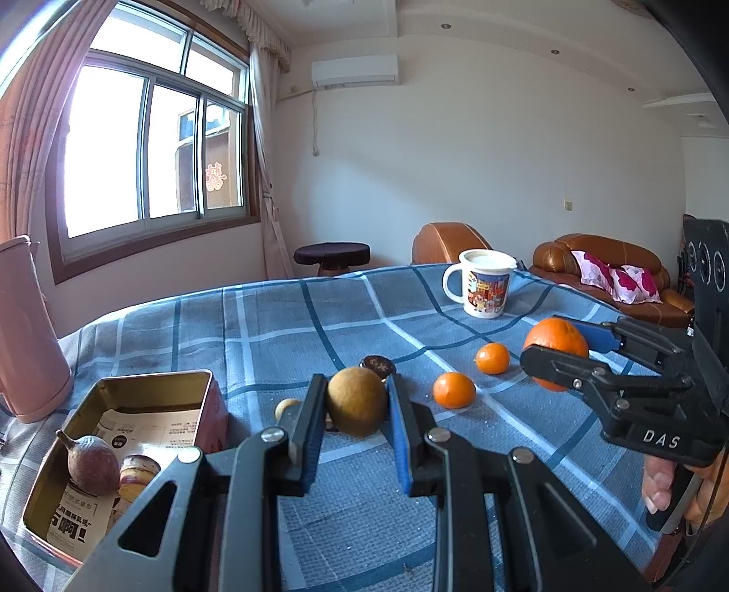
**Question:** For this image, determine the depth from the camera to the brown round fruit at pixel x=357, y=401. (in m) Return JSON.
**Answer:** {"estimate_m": 0.100}

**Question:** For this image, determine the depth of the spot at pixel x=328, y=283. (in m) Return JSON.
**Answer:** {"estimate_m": 0.450}

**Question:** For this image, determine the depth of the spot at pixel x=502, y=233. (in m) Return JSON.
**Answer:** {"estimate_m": 2.279}

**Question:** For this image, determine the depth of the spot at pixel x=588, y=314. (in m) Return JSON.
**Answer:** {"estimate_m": 0.321}

